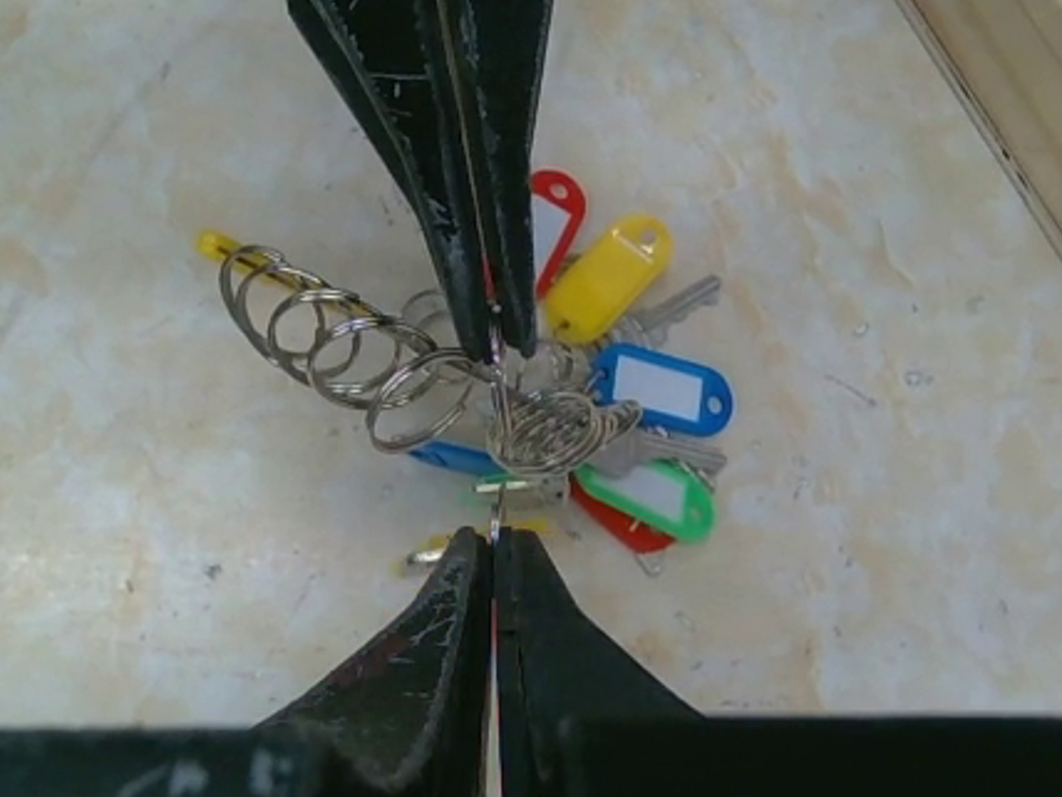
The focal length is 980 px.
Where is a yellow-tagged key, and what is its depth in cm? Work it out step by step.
Position in the image: (606, 281)
Edge pixels: (583, 253), (633, 304)
Span in pixels = √((633 - 583)² + (304 - 253)²) = 71 px
True span ≈ 2.2 cm
Distance from the camera = focal length · true span / span in pixels = 980 · 2.2 / 71 = 30.4 cm
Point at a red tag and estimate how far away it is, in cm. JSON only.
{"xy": [557, 194], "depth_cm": 30.9}
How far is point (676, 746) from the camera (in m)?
0.03
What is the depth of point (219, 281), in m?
0.27
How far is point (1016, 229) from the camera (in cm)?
34.6
